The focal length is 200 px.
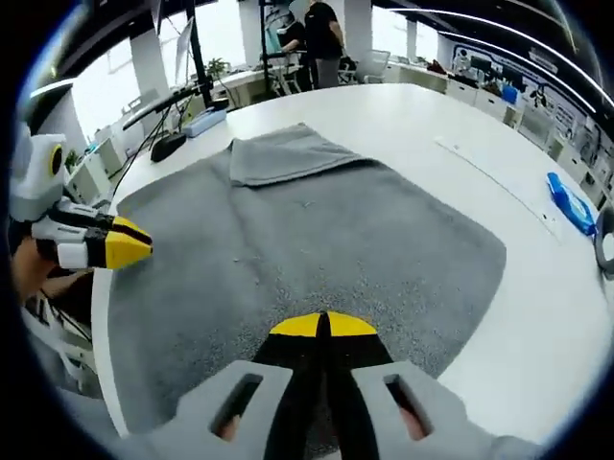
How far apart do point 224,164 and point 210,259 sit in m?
0.165

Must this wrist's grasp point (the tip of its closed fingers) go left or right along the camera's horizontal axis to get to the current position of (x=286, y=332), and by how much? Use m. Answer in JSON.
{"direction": "left", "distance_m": 0.026}

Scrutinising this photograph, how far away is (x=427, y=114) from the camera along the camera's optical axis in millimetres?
390

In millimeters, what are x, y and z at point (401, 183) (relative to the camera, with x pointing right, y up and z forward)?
(92, 44, 206)

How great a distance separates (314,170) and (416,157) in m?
0.147

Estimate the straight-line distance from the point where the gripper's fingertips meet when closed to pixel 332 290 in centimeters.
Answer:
1.1

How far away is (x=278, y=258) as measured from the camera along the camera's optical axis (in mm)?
147

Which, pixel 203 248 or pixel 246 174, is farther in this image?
pixel 246 174

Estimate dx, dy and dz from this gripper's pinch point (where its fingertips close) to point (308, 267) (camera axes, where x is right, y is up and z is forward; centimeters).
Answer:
(-1.8, 2.4, 1.4)

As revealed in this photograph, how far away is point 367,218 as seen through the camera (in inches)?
6.79

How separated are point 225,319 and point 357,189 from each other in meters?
0.164

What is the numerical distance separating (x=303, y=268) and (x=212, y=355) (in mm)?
90

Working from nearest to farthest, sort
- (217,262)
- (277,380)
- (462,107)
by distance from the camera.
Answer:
1. (277,380)
2. (217,262)
3. (462,107)

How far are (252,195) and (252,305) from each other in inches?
4.71

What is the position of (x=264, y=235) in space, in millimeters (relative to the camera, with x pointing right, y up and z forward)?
(-44, -10, 163)

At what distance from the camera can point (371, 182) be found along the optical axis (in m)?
0.206

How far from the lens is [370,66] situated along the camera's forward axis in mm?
1809

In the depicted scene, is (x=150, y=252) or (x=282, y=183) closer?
(x=150, y=252)

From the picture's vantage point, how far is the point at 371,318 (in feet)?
0.375

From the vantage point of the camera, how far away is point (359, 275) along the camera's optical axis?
136 mm

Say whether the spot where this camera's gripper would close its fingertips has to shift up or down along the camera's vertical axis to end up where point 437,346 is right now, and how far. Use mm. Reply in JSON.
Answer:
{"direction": "down", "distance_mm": 24}

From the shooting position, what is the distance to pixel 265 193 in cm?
20.3

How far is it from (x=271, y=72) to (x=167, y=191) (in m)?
1.963

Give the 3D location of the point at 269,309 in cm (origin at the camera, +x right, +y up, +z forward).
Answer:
(-3.1, -5.6, 12.0)

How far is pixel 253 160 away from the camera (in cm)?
24.2

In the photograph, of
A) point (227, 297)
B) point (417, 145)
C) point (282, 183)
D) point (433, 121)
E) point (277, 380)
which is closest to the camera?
point (277, 380)
